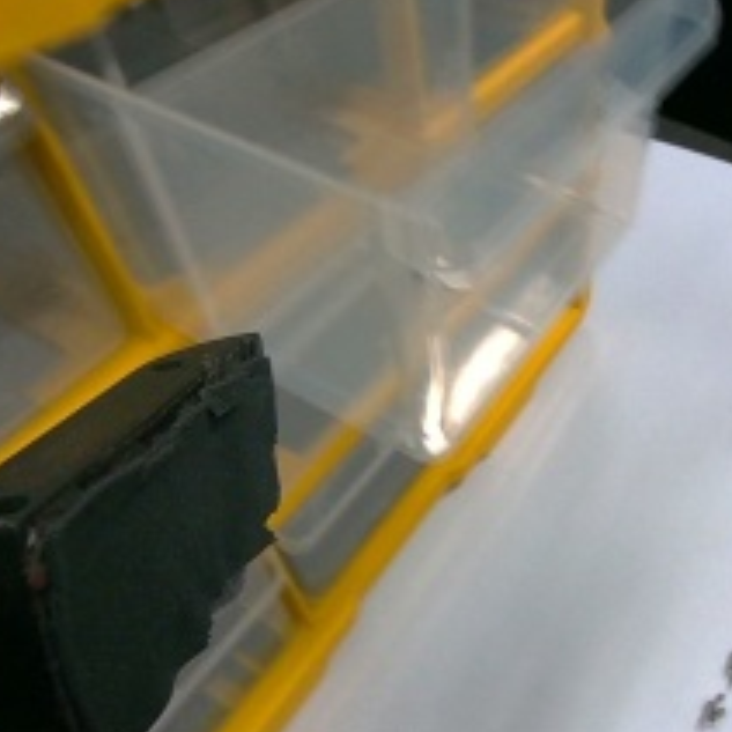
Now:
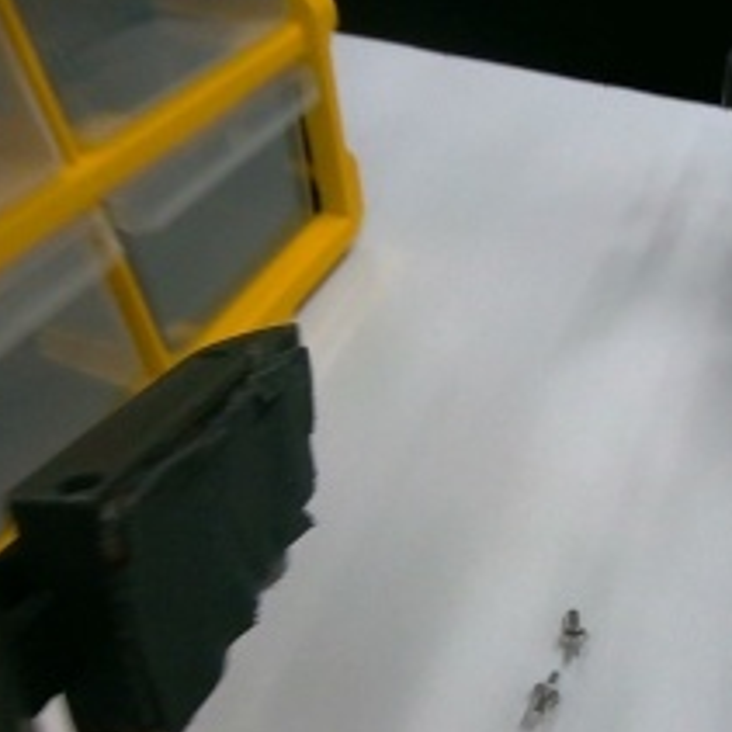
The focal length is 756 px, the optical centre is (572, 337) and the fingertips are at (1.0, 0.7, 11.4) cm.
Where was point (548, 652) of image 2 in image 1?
[716, 678]
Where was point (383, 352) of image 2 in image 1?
[599, 424]
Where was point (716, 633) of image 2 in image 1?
out of view
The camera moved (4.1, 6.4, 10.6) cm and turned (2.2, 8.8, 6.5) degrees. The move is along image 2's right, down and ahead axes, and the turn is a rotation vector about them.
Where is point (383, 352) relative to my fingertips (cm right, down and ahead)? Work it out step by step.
In image 1: (599, 424)
Lens distortion: small
With the camera's turn undone = (599, 424) rotated by (-2.2, -8.8, -6.5) degrees = (494, 457)
Parallax in x = 494 - 383 = 111 px
Pixels from centre = 494 - 572 = -78 px
Depth = (focal length * move right - pixels from centre * move ahead) / parallax = (756 * 4.1 - (-78) * 10.6) / 111 = (3099.6 - (-826.8)) / 111 = 3926.4 / 111 = 35.4 cm
Right of the camera = (x - centre x) * depth / focal length = (383 - 572) * 35.4 / 756 = -8.8 cm
Down from the camera = (y - centre y) * depth / focal length = (352 - 337) * 35.4 / 756 = 0.7 cm
Offset = (right, down, depth) - fingertips = (-8.8, 0.7, 35.4) - (1.0, 0.7, 11.4) = (-9.8, 0.0, 24.0) cm
Between the fingers? no
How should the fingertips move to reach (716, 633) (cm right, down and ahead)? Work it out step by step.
In image 1: out of view, so can't triangulate
Depth ≈ 26.0 cm
Right of the camera = (x - centre x) * depth / focal length = (716 - 572) * 26.0 / 756 = 5.0 cm
Down from the camera = (y - centre y) * depth / focal length = (633 - 337) * 26.0 / 756 = 10.2 cm
Offset = (right, down, depth) - fingertips = (5.0, 10.2, 26.0) - (1.0, 0.7, 11.4) = (4.0, 9.5, 14.6) cm
Between the fingers? no
